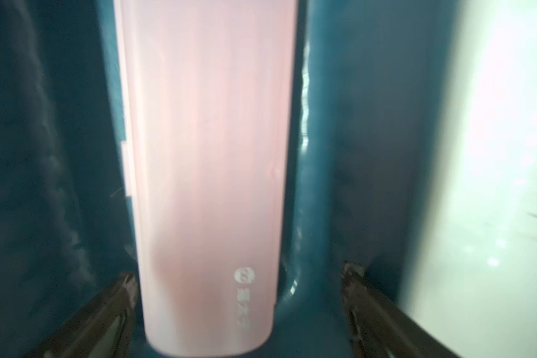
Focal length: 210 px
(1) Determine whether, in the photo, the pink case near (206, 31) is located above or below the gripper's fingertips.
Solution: above
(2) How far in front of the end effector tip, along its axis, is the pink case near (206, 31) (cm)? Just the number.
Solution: 4
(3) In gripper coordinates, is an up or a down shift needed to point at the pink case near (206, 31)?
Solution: up
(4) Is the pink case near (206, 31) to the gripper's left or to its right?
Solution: left
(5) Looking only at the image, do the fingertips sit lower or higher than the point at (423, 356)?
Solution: higher
